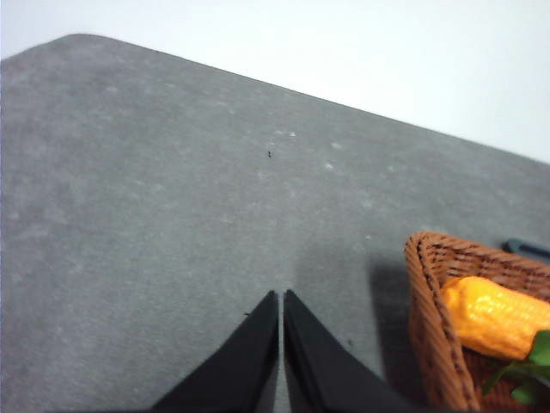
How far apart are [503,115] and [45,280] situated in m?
0.784

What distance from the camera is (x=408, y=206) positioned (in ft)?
1.562

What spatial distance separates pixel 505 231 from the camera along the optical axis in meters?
0.493

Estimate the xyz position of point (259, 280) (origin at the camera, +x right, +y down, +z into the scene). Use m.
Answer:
(-0.020, 0.058, 0.303)

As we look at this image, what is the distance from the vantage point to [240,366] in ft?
0.266

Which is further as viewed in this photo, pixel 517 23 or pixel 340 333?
pixel 517 23

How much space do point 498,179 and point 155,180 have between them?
21.32 inches

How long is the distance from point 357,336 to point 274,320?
198 millimetres

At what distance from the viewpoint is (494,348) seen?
0.863ft

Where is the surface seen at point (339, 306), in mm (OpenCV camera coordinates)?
(42, 78, 304)

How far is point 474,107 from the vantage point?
2.424ft

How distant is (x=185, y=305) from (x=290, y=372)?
0.179 meters

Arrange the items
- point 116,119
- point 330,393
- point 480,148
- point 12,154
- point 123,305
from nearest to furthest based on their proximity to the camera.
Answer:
1. point 330,393
2. point 123,305
3. point 12,154
4. point 116,119
5. point 480,148

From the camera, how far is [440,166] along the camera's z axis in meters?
0.618

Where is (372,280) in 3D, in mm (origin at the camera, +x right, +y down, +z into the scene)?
(75, 65, 340)

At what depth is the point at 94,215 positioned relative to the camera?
1.014ft

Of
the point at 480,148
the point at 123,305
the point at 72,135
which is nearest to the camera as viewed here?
the point at 123,305

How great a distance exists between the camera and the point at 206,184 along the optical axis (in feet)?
1.283

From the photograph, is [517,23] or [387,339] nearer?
[387,339]

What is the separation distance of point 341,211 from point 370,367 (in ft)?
0.619

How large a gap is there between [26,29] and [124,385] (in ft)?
2.341

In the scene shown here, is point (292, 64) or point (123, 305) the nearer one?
point (123, 305)

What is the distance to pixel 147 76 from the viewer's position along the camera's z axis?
583mm
